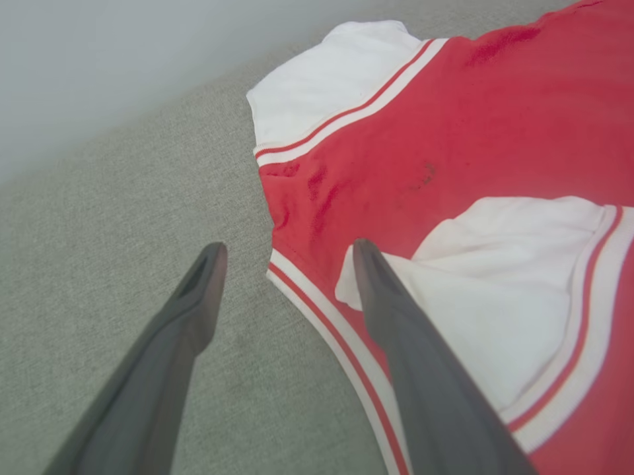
[request] The spot at pixel x=532, y=202 or the spot at pixel x=632, y=353: which one is farther away from the camera?
[reply] That would be the spot at pixel x=532, y=202.
[request] Can you tell how far the spot at pixel x=514, y=245 is from the camera?
[reply] Its depth is about 6.4 inches.
[request] How far is the spot at pixel x=514, y=245 from the spot at pixel x=289, y=243?
[reply] Straight line: 4.6 inches.
[request] Depth reading at the spot at pixel x=285, y=289?
[reply] I'd say 7.1 inches.
[request] Work out how far the spot at pixel x=373, y=442 is from the spot at pixel x=632, y=353.
[reply] About 4.8 inches.
[request] How much more distant than the spot at pixel x=373, y=442 is the spot at pixel x=289, y=243?
[reply] Roughly 1.6 inches.
